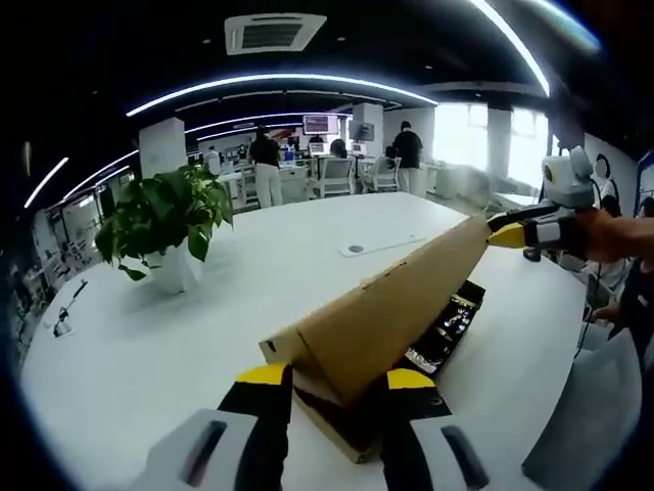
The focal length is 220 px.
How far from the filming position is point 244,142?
5106mm

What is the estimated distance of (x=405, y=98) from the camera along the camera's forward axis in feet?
12.541

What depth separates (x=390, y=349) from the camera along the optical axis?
9.4 centimetres

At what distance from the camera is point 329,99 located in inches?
174.71

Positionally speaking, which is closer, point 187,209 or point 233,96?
point 187,209

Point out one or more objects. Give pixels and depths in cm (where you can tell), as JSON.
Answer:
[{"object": "flat white power strip", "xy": [378, 246], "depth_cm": 60.0}, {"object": "white table", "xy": [153, 347]}, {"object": "potted green plant", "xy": [170, 220], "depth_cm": 32.2}]

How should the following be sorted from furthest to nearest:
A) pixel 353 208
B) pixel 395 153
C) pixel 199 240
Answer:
pixel 395 153 > pixel 353 208 > pixel 199 240

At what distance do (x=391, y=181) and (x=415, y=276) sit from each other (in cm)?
322.7

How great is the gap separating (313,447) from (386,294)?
21.3 centimetres

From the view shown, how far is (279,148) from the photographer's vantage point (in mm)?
2372

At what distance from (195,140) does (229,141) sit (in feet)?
3.518

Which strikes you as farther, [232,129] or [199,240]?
[232,129]

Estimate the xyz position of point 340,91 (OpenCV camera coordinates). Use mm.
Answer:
(95, -4031, 3771)

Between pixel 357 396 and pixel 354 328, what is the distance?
0.100 feet

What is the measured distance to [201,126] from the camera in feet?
13.184

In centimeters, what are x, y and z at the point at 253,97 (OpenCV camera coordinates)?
(-193.0, -391.8, 359.3)

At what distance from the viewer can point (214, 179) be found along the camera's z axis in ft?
1.472

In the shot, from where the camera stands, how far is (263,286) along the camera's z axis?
448mm
